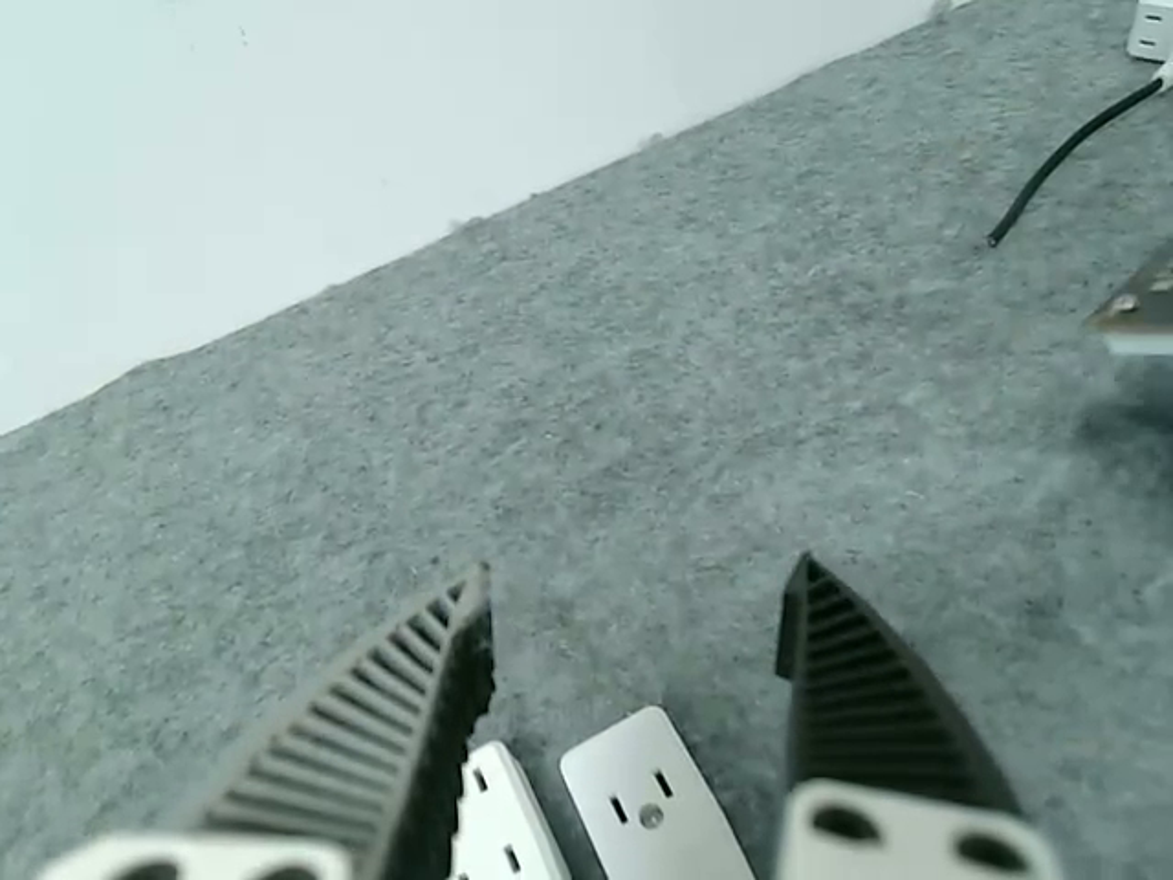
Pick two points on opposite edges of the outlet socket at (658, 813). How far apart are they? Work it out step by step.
Physical size ≈ 2.9 cm
Edge pixels: (595, 845), (709, 788)
Size in the image = √((709 − 595)² + (845 − 788)²) = 127 px
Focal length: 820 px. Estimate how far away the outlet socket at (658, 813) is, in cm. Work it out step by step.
Distance from the camera = focal length × physical size / size in the image = 820 × 2.9 / 127 = 18.7 cm
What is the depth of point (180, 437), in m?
0.370
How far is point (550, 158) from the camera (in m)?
0.429
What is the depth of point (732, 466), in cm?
28.1
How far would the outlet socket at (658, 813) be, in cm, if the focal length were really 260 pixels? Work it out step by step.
Distance from the camera = focal length × physical size / size in the image = 260 × 2.9 / 127 = 5.9 cm
